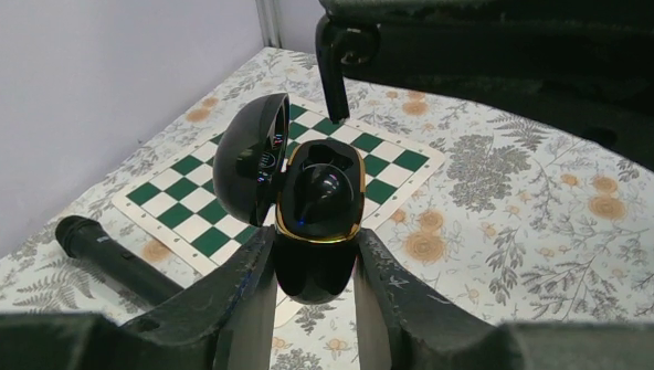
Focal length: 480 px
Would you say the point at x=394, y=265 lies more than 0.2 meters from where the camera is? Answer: no
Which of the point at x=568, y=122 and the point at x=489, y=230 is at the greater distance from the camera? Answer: The point at x=489, y=230 is further.
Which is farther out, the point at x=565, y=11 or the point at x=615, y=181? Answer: That would be the point at x=615, y=181.
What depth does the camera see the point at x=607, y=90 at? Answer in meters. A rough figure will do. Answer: Depth: 0.12 meters.
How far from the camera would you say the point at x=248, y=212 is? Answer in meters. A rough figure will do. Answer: It's roughly 0.11 meters from the lens.
